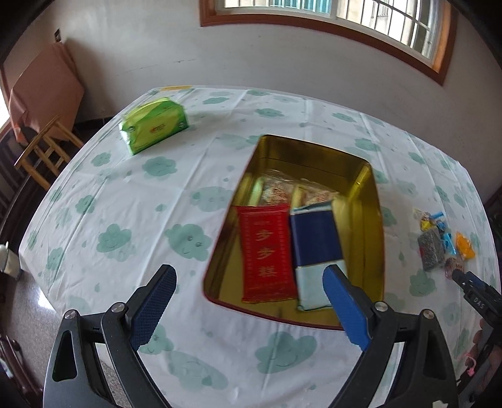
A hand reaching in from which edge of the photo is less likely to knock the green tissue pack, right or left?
right
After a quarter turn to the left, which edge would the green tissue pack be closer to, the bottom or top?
bottom
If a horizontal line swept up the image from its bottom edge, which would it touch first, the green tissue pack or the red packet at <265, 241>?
the red packet
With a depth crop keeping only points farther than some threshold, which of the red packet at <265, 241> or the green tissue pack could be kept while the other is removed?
the green tissue pack
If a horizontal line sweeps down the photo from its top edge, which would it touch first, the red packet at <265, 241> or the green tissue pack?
the green tissue pack
